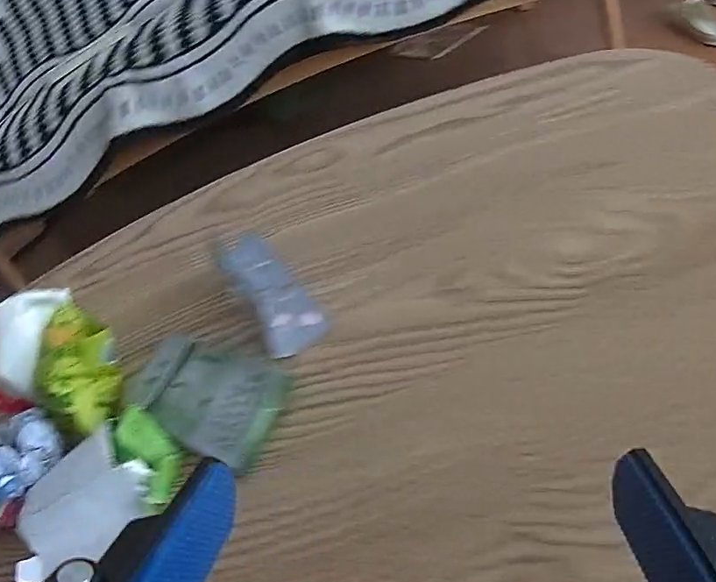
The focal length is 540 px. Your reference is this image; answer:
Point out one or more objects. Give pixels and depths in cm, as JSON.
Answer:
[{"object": "big oval light-wood table", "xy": [599, 361], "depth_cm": 21.4}]

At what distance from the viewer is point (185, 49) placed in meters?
0.903

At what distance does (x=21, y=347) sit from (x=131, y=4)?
1305 millimetres

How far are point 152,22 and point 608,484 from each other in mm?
1168

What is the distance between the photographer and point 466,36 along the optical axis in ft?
4.927

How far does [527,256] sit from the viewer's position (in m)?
0.267

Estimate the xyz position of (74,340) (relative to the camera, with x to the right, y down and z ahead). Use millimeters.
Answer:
(-170, 27, 287)

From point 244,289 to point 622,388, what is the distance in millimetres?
196

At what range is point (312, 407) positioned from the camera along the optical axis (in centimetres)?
25.5

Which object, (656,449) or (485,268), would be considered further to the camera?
(485,268)

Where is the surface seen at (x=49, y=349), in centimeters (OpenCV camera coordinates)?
(-19.3, 3.3, 29.2)

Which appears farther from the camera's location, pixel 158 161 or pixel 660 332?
pixel 158 161

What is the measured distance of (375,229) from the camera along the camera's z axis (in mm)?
324

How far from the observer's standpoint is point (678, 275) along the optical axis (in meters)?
0.224

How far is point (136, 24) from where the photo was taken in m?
1.085

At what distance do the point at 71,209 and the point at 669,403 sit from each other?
194.4 centimetres

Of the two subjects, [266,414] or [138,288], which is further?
[138,288]

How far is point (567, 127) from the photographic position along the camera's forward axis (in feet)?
1.067
